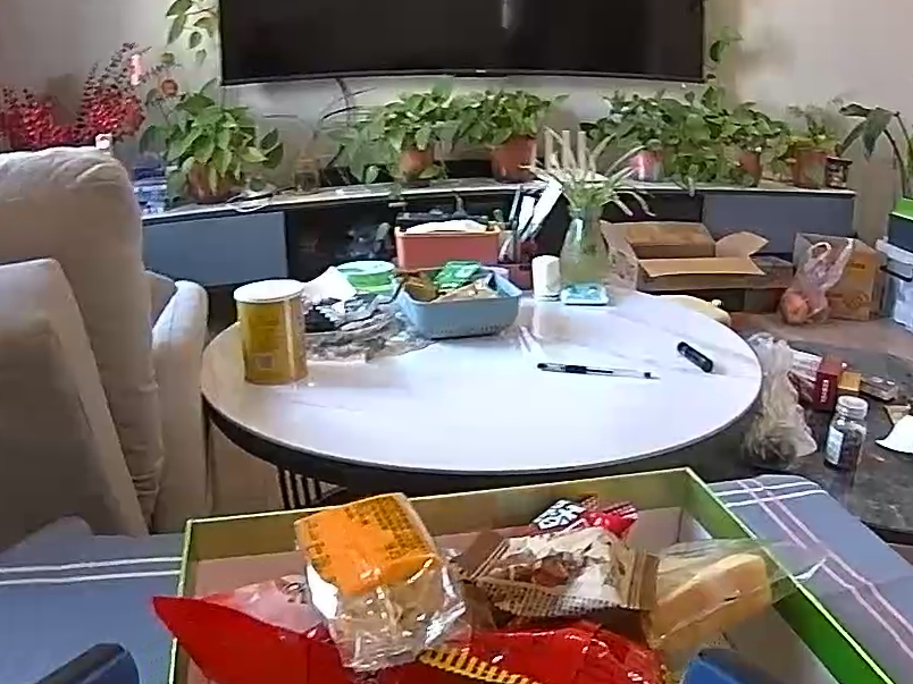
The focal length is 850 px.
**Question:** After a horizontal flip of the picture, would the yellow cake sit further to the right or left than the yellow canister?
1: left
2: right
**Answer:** 1: left

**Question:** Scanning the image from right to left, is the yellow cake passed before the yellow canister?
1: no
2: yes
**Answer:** 2: yes

